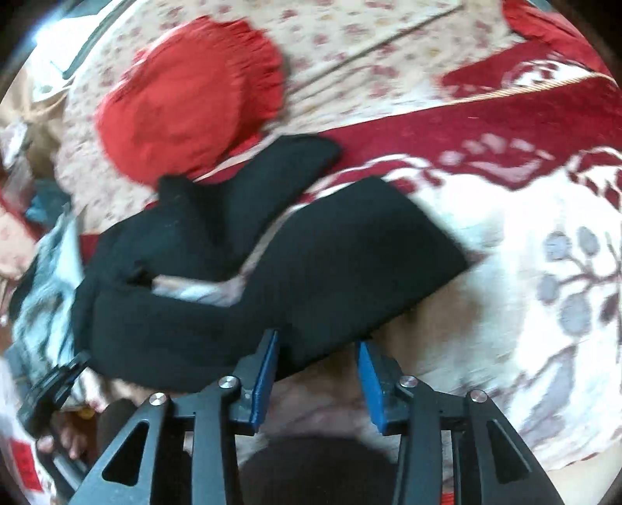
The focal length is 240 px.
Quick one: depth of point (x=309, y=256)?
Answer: ~14.5 centimeters
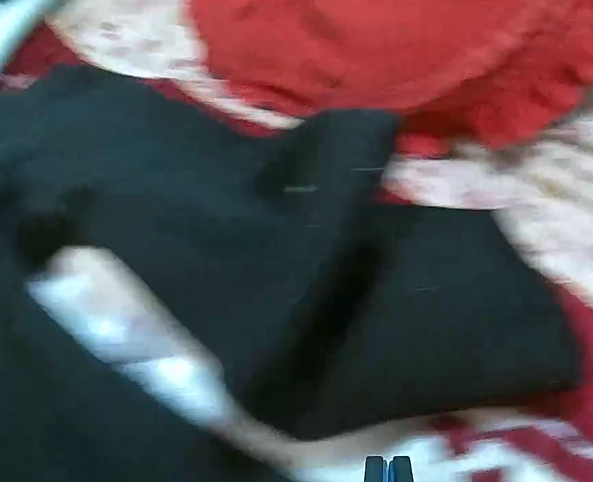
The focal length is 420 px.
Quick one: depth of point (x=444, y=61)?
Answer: ~27.9 centimeters
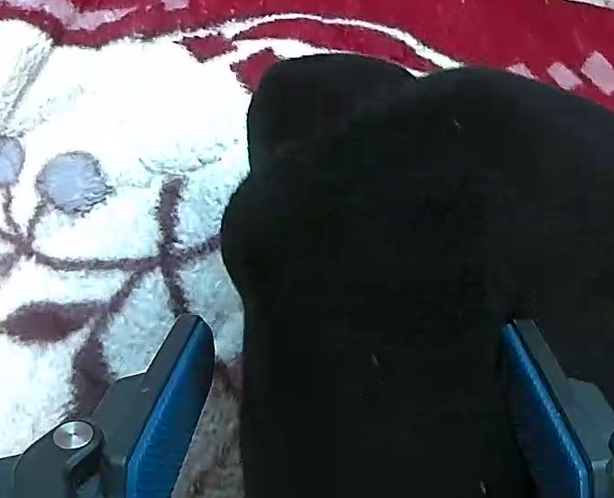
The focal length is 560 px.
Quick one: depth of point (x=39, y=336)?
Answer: ~15.5 centimeters
